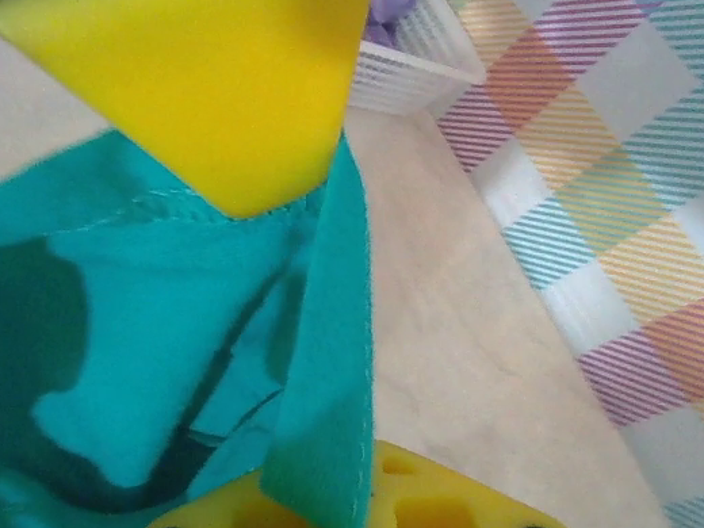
depth difference (the surface at x=642, y=256 farther than the surface at x=316, y=482) = 49.2cm.
the surface at x=90, y=126 distance from lens = 39.7cm.
distance from camera to the surface at x=597, y=56 = 56.7cm.
closer: the surface at x=314, y=432 or the surface at x=448, y=238 = The surface at x=314, y=432.
